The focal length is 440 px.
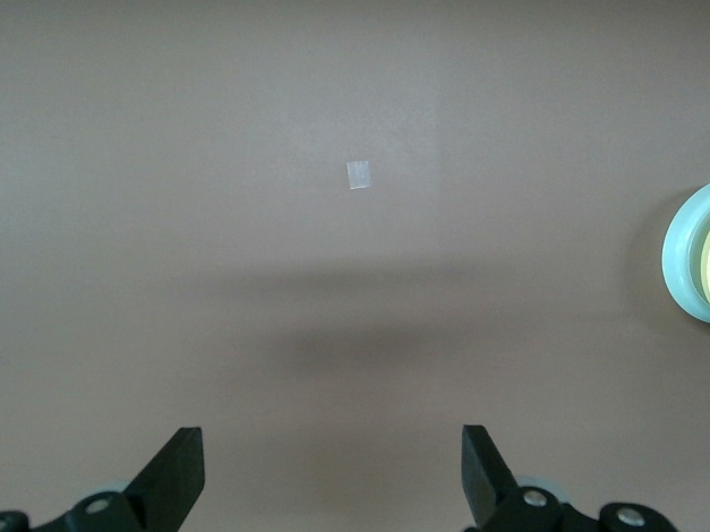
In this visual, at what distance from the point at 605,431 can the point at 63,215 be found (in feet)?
2.328

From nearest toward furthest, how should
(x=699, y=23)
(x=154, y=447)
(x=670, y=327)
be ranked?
(x=699, y=23)
(x=670, y=327)
(x=154, y=447)

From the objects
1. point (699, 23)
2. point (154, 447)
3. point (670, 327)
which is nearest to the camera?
point (699, 23)

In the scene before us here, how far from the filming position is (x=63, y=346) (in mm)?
537

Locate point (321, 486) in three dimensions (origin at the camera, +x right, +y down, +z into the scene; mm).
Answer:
(-44, 285, 563)

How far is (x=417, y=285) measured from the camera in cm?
51.8

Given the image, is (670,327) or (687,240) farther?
(670,327)

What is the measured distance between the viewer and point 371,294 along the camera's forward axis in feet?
1.708

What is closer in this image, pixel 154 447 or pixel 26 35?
pixel 26 35

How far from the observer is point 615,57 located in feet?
1.556

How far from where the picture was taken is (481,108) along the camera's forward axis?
485 mm

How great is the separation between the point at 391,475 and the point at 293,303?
25.7 cm

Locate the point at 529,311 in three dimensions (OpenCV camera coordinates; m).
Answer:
(0.209, 0.055, 0.522)

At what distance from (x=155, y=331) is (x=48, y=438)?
0.679 ft

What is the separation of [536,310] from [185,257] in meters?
0.422

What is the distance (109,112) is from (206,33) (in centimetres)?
14.1

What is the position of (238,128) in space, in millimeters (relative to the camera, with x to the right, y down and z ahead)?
(-130, -154, 492)

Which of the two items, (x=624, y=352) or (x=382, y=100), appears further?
(x=624, y=352)

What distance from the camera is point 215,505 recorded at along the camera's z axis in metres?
0.569

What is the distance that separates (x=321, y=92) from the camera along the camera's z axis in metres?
0.485

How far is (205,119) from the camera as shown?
0.491m

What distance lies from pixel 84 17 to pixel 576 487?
2.646 feet

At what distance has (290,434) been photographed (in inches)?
21.72
